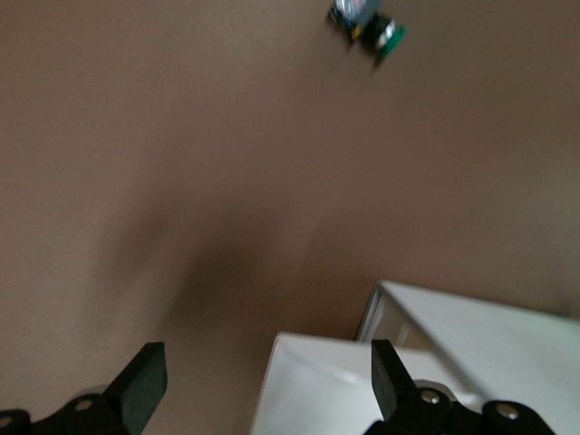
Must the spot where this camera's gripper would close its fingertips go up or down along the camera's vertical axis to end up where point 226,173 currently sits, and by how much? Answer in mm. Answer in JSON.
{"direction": "up", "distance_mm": 111}

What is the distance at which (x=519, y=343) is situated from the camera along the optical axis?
371mm

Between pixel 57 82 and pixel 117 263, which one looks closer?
pixel 57 82

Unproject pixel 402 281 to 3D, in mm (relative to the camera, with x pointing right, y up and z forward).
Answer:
(150, -85, 475)

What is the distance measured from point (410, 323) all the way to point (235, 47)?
0.350 metres

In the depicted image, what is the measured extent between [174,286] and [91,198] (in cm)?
13.7

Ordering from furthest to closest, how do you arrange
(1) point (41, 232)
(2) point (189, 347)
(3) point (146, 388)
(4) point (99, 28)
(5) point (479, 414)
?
(2) point (189, 347), (1) point (41, 232), (4) point (99, 28), (3) point (146, 388), (5) point (479, 414)

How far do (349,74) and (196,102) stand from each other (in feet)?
0.565

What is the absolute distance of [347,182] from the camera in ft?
1.399

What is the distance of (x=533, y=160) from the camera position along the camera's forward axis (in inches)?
18.13

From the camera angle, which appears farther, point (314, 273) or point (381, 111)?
point (314, 273)

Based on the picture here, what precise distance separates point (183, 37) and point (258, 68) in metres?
0.081

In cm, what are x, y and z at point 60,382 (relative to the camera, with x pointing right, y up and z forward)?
(-28.6, -20.2, 42.8)

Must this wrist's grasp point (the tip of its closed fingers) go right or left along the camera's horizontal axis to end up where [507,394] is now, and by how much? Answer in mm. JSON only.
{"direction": "right", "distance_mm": 177}

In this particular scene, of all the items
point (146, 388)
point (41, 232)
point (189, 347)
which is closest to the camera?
point (146, 388)

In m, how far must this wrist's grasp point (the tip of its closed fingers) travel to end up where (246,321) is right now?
0.300

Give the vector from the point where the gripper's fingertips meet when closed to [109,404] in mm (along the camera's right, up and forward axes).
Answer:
(-45, 3, -57)

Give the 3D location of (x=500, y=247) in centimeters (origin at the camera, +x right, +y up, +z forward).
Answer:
(29.2, -4.1, 48.7)

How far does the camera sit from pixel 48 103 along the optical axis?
353 mm

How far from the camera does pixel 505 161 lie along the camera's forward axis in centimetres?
45.4

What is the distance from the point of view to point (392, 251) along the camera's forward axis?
0.461 m

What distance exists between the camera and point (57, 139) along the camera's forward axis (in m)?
0.363

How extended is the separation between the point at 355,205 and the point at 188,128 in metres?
0.216

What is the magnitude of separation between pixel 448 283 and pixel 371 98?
27.5 cm

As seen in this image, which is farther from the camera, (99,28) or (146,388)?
(99,28)

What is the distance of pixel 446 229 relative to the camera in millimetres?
465

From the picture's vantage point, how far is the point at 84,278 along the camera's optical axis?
0.402 meters
